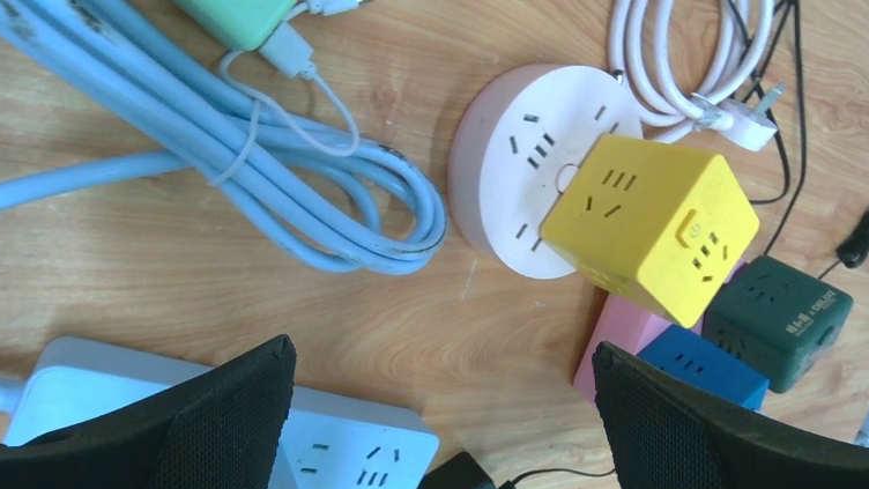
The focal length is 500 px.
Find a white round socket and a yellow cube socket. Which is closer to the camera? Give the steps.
White round socket: pixel (537, 118), depth: about 21.5 cm
Yellow cube socket: pixel (650, 222), depth: about 19.4 cm
Compare the depths: 19.4 < 21.5
Answer: yellow cube socket
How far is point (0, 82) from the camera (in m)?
0.15
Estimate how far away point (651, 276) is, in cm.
19.4
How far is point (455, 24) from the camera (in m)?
0.21
